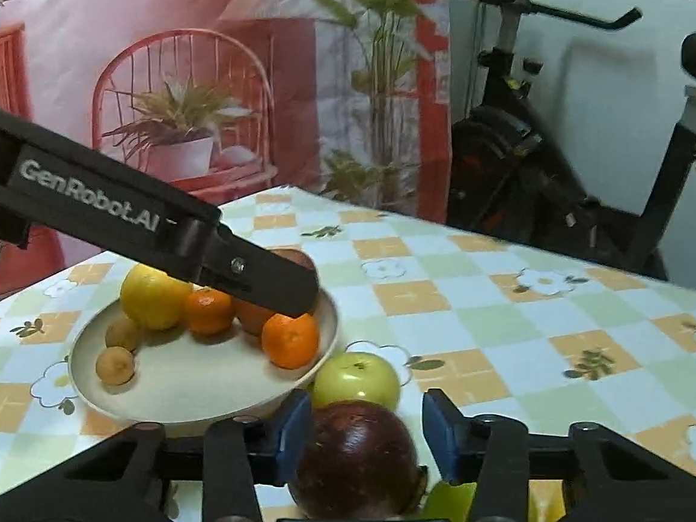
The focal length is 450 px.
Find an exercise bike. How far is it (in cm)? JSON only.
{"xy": [515, 186], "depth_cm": 113.4}
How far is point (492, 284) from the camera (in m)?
0.390
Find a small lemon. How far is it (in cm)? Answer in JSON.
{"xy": [151, 297], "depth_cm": 29.7}
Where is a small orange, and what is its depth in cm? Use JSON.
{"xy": [291, 341], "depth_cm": 27.0}
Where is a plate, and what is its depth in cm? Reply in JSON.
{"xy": [191, 381], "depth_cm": 27.1}
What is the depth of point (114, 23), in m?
0.678
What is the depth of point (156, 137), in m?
0.834
